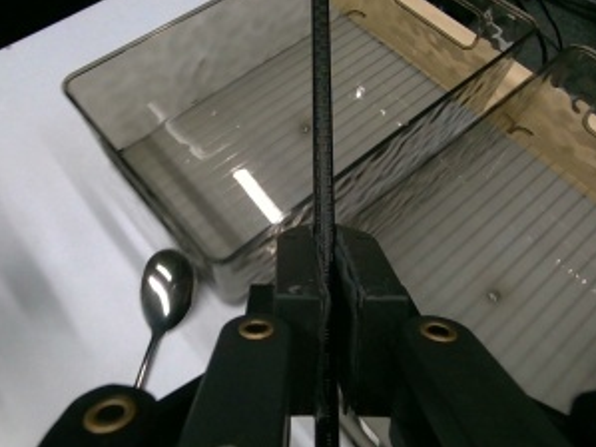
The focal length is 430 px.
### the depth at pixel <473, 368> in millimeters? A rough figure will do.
61 mm

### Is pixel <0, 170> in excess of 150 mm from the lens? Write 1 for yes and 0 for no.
1

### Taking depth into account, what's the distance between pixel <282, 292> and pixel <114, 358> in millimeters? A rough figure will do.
216 mm

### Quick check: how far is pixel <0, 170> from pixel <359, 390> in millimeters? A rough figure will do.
332 mm

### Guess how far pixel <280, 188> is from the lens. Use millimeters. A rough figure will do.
307 mm

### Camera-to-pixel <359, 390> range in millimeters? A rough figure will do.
76 mm

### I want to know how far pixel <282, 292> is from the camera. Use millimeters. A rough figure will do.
75 mm

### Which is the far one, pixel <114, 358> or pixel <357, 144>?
Pixel <357, 144>

